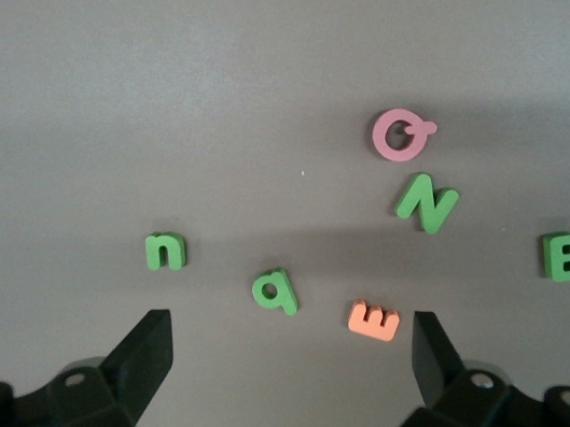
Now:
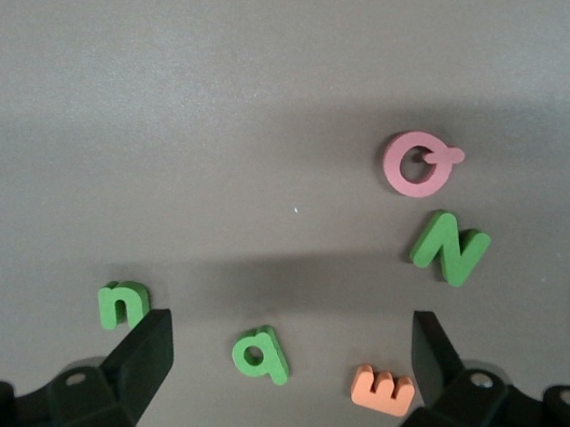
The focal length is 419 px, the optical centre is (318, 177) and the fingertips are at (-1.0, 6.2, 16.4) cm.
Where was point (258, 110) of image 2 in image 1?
[272, 93]
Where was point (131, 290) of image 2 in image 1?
[172, 238]
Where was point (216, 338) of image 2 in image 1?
[239, 276]
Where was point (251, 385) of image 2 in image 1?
[267, 315]
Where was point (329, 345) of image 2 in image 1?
[330, 284]
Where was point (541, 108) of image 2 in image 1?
[499, 89]
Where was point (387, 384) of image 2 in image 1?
[377, 314]
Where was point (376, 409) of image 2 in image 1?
[368, 334]
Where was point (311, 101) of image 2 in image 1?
[315, 86]
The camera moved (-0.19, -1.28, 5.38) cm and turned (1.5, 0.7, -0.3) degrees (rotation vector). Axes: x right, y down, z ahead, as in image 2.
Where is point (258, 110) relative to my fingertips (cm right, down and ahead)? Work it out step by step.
In image 1: (272, 93)
Lens distortion: small
With the camera's turn undone = (272, 93) rotated by (-1.5, -0.7, 0.3) degrees = (267, 104)
Parallax in x = 267 - 258 = 9 px, too small to triangulate
Estimated depth ≈ 20.8 cm
Right of the camera = (x - centre x) · depth / focal length = (258 - 318) · 20.8 / 419 = -3.0 cm
Down from the camera = (y - centre y) · depth / focal length = (110 - 177) · 20.8 / 419 = -3.3 cm
Offset = (right, down, depth) - fingertips = (-3.0, -3.3, 20.8) - (-1.0, 6.2, 16.4) = (-2.0, -9.5, 4.4) cm
Is that point where the fingertips would close? no
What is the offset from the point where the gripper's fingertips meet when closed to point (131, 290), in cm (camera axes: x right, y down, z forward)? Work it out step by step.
In image 1: (172, 238)
Lens distortion: small
With the camera's turn undone = (172, 238) rotated by (-1.5, -0.7, 0.3) degrees = (165, 249)
Parallax in y = 249 - 290 = -41 px
Pixels from centre = 249 - 177 = 72 px
Depth = (focal length · move down - pixels from centre · move ahead) / parallax = (419 · (-1.28) - 72 · 5.38) / (-41) = (-536.32 - 387.36) / (-41) = -923.68 / (-41) = 22.5 cm
Right of the camera = (x - centre x) · depth / focal length = (131 - 318) · 22.5 / 419 = -10.0 cm
Down from the camera = (y - centre y) · depth / focal length = (290 - 177) · 22.5 / 419 = 6.1 cm
Offset = (right, down, depth) - fingertips = (-10.0, 6.1, 22.5) - (-1.0, 6.2, 16.4) = (-9.0, -0.1, 6.1) cm
Is that point where the fingertips would close? no
